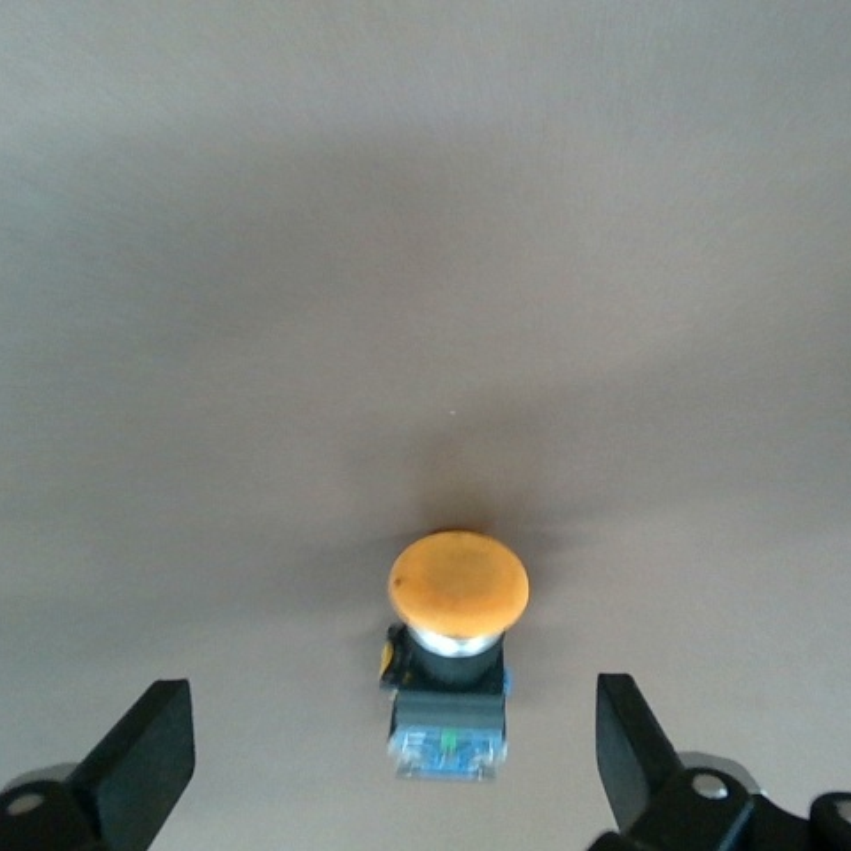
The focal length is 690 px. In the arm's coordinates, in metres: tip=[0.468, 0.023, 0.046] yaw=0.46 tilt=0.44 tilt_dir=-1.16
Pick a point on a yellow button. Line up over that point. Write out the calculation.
Yellow button: at (458, 584)
Spot straight below the gripper: (405, 614)
Offset right in the image ≈ 0.013 m
Offset up in the image ≈ 0.005 m
Image right, in the arm's axes = (cos(yaw), sin(yaw)) = (cos(0.46), sin(0.46)) = (0.896, 0.444)
Image up, in the arm's axes = (-sin(yaw), cos(yaw)) = (-0.444, 0.896)
Move = offset right · image right + offset up · image up = 0.013 · (0.896, 0.444) + 0.005 · (-0.444, 0.896) = (0.009, 0.010) m
Goal = tip + move = (0.468, 0.023) + (0.009, 0.010) = (0.477, 0.033) m
Distance to move = √(0.009² + 0.010²) = 0.013 m
Lined up already (within 0.02 m)? 0.013 < 0.02, so yes
